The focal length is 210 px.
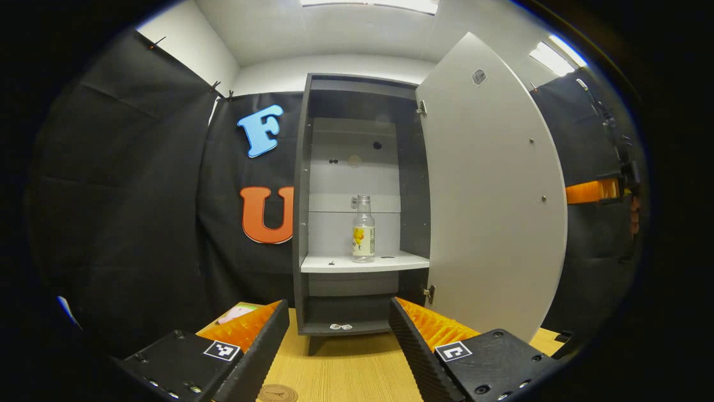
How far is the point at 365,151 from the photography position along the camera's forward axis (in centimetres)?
62.2

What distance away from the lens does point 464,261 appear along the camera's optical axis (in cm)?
28.2

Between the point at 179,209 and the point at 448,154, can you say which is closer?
the point at 448,154

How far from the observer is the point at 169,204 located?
631mm

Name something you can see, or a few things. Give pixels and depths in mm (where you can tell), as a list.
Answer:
- open cabinet [306, 204]
- round brown coaster [278, 394]
- clear bottle [363, 229]
- door [491, 190]: 239 mm
- wooden tabletop [354, 388]

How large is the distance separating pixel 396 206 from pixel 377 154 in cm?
19.2

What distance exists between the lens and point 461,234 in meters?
0.305

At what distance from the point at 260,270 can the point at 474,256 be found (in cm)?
76.5

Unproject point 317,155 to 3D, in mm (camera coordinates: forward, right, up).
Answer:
(594, -119, 156)

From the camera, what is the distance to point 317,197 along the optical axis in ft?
1.896

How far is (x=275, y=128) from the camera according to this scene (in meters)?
0.850

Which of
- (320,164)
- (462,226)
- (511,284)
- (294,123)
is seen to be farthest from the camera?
(294,123)

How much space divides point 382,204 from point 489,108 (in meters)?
0.435

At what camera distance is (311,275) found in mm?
558

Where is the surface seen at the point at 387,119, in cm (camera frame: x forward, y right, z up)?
(60.9, 10.2, 29.8)

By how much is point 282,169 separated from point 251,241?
14.64 inches

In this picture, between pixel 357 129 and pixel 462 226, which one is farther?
pixel 357 129

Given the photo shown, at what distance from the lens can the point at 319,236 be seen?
0.564 m
